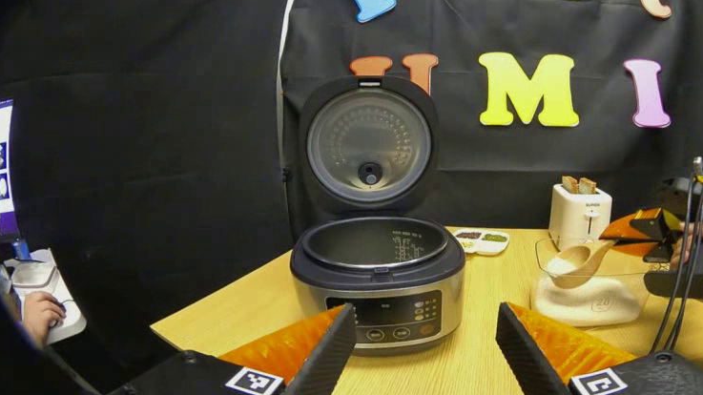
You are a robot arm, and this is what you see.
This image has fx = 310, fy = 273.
The rice @ 589,299 has a depth from the camera of 305 mm.
The small divided tray @ 481,241 has a depth from the camera of 690 mm.
The cooker @ 377,280 has a depth from the camera of 317 mm.
Pixel 452,249 has a depth from the camera of 361 mm.
